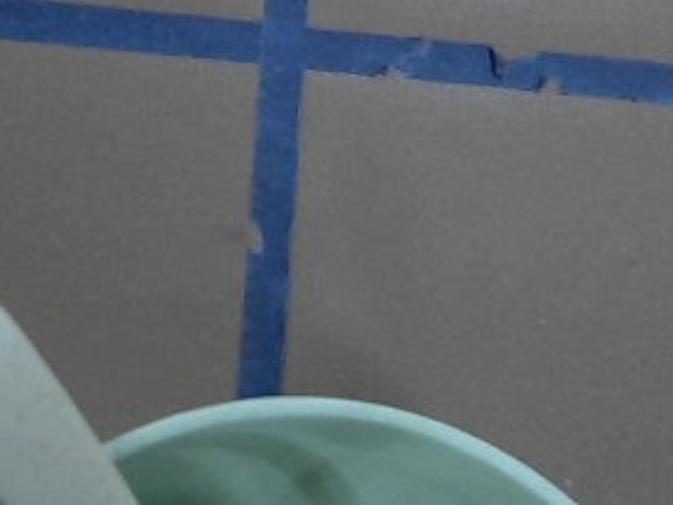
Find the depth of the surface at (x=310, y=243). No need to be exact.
233 mm.
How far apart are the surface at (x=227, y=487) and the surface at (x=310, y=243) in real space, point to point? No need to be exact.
61 mm.
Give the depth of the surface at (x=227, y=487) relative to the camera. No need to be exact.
195 mm.
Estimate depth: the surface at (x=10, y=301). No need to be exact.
219 mm.
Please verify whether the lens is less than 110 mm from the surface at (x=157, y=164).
No.
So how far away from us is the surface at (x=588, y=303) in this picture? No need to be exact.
242 mm.
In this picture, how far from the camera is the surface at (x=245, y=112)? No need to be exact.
236 mm.
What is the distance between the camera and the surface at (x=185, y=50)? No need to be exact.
236 mm.
